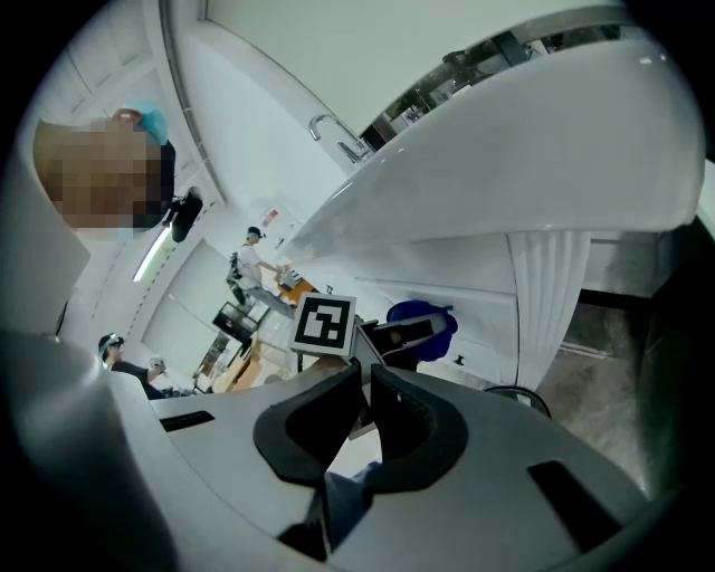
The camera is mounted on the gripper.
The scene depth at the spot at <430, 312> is 21.6 centimeters.
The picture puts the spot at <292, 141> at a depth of 72.9 centimeters.
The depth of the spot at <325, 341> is 15.8 centimeters.
